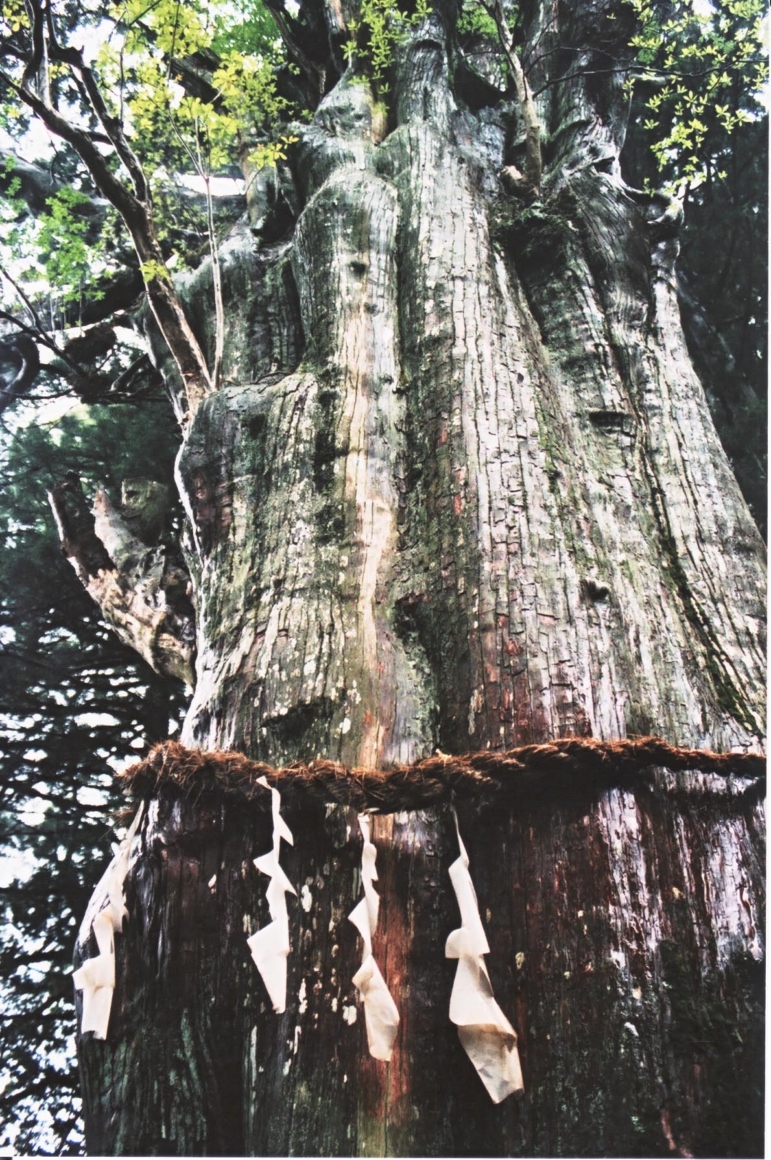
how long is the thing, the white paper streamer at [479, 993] approximately 3 ft
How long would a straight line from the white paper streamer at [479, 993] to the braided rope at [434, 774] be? approximately 2 ft
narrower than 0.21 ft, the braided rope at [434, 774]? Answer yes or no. no
